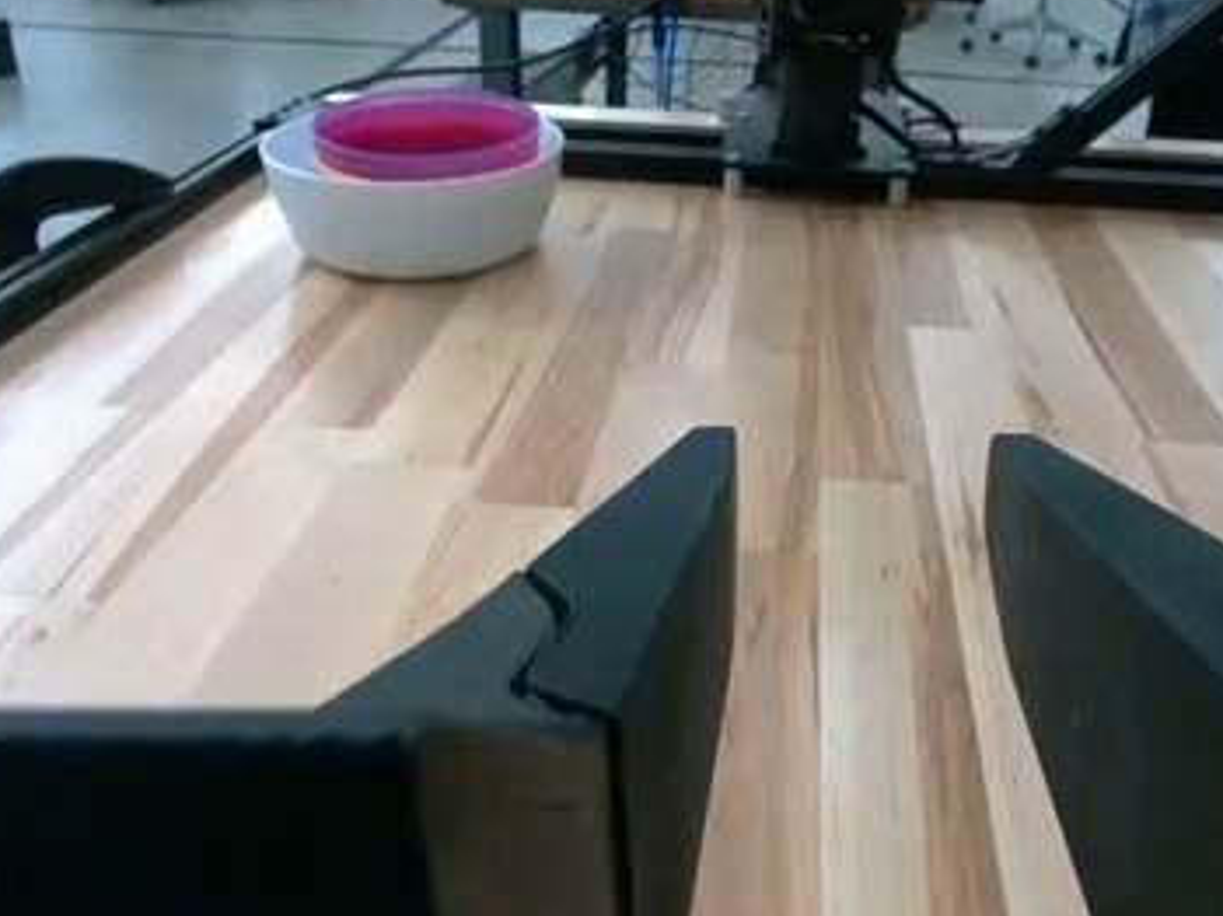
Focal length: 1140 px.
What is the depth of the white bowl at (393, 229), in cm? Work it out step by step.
Physical span ≈ 14.1 cm
Opposite edges: (273, 196), (549, 200)
Span in pixels = sqrt((549 - 273)^2 + (200 - 196)^2) = 276 px
Depth = focal length * physical span / span in pixels = 1140 * 14.1 / 276 = 58.2 cm
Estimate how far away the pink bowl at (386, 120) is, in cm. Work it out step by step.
Physical span ≈ 12.1 cm
Opposite edges: (316, 136), (536, 136)
Span in pixels = 536 - 316 = 220 px
Depth = focal length * physical span / span in pixels = 1140 * 12.1 / 220 = 62.7 cm
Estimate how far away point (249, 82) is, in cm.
396.6
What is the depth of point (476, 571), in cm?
37.4
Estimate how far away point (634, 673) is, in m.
0.06
